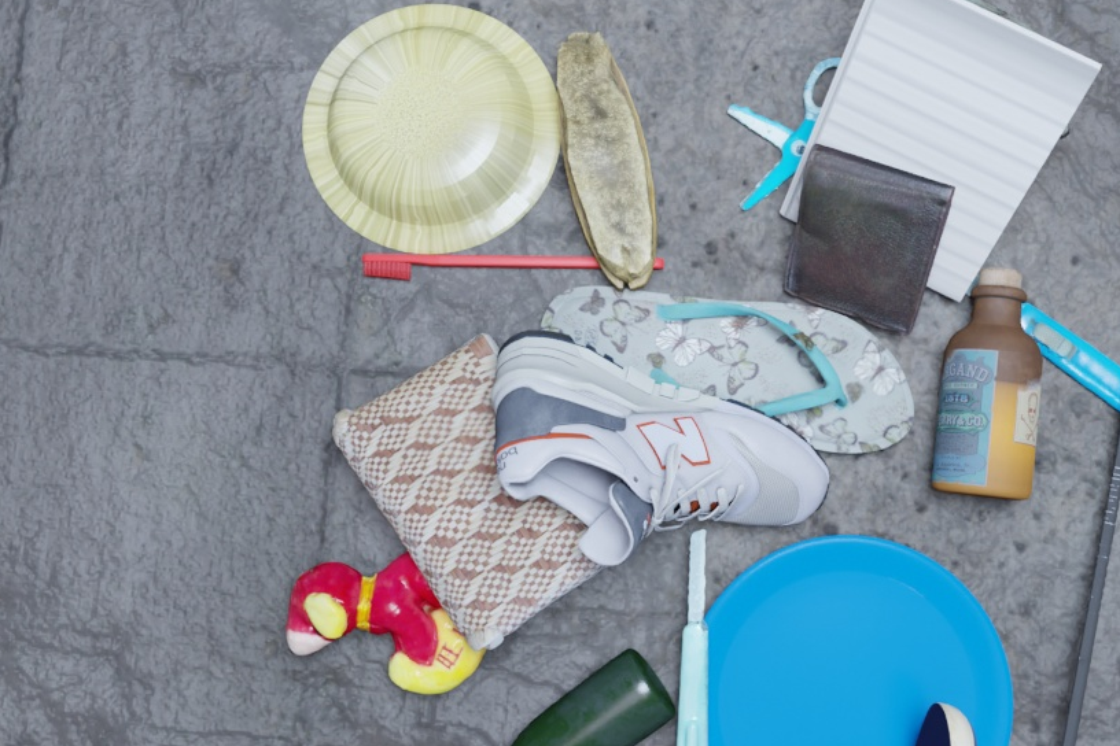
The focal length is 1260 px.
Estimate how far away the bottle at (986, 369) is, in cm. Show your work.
Edge pixels: (1004, 268), (980, 496)
True span across the view ≈ 15.8 cm
Span in the image = √((1004 − 980)² + (496 − 268)²) = 229 px
Distance = focal length × true span ÷ span in the image = 1260 × 15.8 ÷ 229 = 86.9 cm
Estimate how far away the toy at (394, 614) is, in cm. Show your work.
Edge pixels: (291, 591), (484, 655)
True span across the view ≈ 13.6 cm
Span in the image = √((484 − 291)² + (655 − 591)²) = 203 px
Distance = focal length × true span ÷ span in the image = 1260 × 13.6 ÷ 203 = 84.4 cm
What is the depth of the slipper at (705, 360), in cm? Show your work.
Edge pixels: (571, 287), (907, 435)
True span across the view ≈ 25.4 cm
Span in the image = √((907 − 571)² + (435 − 287)²) = 367 px
Distance = focal length × true span ÷ span in the image = 1260 × 25.4 ÷ 367 = 87.2 cm
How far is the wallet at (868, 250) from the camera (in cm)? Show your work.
Edge pixels: (884, 165), (838, 312)
True span across the view ≈ 10.5 cm
Span in the image = √((884 − 838)² + (312 − 165)²) = 154 px
Distance = focal length × true span ÷ span in the image = 1260 × 10.5 ÷ 154 = 85.9 cm
